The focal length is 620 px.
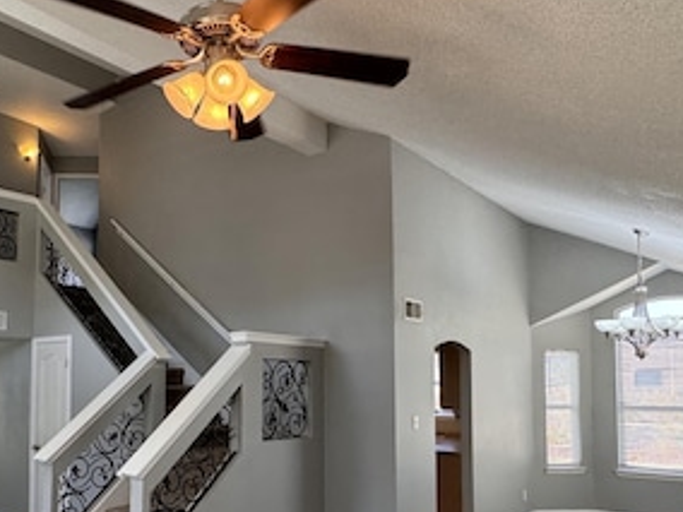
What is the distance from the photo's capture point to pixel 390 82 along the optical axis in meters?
2.47

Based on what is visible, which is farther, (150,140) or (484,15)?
(150,140)

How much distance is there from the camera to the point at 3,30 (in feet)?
20.4

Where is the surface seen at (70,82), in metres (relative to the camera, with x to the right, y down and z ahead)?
(-3.06, -1.92, 6.79)

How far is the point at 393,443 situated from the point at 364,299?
1.17 meters

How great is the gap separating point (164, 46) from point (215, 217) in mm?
2400

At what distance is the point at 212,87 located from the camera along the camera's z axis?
88.7 inches

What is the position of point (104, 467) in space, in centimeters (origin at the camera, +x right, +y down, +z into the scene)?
(-191, 170, 453)

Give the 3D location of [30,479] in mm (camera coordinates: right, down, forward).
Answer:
(-3216, 2299, 5643)

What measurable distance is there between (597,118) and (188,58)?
1695mm

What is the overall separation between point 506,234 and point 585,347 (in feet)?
6.70

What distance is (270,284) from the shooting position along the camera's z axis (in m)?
5.64

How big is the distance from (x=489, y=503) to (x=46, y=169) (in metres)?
7.30

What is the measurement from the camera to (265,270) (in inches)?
224

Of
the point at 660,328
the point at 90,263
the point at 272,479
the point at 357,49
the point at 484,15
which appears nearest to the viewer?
the point at 484,15

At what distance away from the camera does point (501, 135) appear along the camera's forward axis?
12.6 ft

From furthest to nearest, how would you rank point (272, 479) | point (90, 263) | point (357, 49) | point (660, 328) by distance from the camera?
point (660, 328)
point (90, 263)
point (272, 479)
point (357, 49)

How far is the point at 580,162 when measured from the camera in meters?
3.77

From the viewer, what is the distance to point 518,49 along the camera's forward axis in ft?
8.24

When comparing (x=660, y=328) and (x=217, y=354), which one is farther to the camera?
(x=660, y=328)

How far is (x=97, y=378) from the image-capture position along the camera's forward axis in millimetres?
5508

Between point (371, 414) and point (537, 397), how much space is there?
357cm

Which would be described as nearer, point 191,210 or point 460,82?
point 460,82
